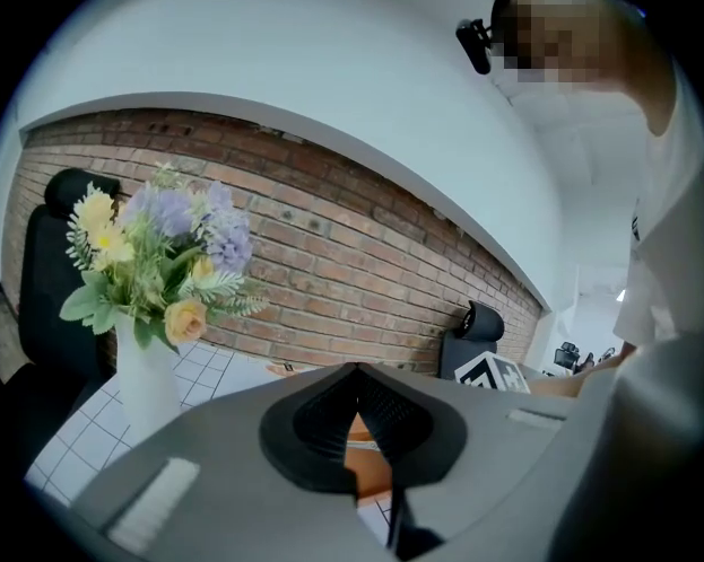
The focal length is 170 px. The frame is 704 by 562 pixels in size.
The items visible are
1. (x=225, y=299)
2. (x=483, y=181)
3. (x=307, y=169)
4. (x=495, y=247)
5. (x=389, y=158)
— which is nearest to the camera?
(x=225, y=299)

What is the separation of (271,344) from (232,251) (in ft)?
1.48

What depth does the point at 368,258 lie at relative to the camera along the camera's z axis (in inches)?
21.96

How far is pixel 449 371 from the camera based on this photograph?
1.908ft

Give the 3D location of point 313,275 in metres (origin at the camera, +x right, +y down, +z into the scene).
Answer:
(-0.116, -0.015, 0.507)

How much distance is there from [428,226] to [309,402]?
69.9 centimetres

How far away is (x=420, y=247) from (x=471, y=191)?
0.953 ft

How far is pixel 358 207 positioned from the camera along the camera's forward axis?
0.52 m

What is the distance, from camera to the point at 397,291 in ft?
2.00

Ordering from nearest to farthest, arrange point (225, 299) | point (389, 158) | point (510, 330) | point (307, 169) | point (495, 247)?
point (225, 299) < point (389, 158) < point (307, 169) < point (495, 247) < point (510, 330)

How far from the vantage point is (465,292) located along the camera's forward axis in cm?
74.3

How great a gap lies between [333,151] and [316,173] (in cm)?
9.9

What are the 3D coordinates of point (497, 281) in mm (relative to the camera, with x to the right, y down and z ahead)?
(884, 5, 848)

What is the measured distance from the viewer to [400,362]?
0.66m

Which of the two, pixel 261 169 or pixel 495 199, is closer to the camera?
pixel 261 169

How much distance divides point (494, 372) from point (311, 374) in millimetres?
195

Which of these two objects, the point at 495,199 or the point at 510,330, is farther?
the point at 510,330

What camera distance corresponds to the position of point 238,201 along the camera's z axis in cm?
41.0

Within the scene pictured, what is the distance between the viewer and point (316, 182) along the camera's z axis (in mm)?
471

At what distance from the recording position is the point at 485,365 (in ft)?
0.52

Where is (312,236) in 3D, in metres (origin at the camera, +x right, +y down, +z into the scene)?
(-0.118, -0.133, 0.491)

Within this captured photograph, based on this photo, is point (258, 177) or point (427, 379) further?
point (258, 177)

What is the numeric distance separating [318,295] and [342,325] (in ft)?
0.44
